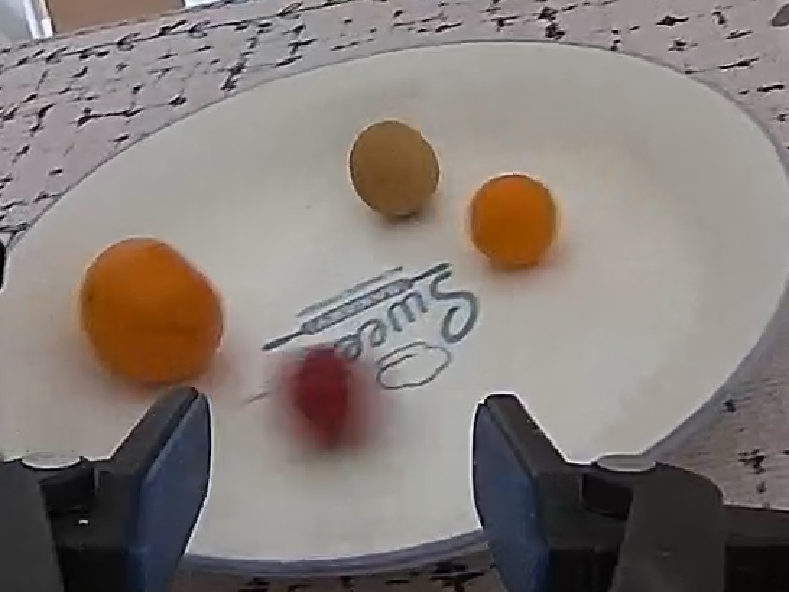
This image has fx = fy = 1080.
Of two statements, 'the white plate at (662,288) is left of the centre' and 'the white plate at (662,288) is right of the centre', which is false, the first or the second?

the first

In a Cartesian frame with y pointing up over the image, would subtracting the y of the red fruit at (324,379) from the y of the brown round fruit at (396,171) give a negative or positive number?

positive

Suppose the white plate at (662,288) gets flicked horizontally so it crosses the whole picture before leaving. Does it go left or right?

left

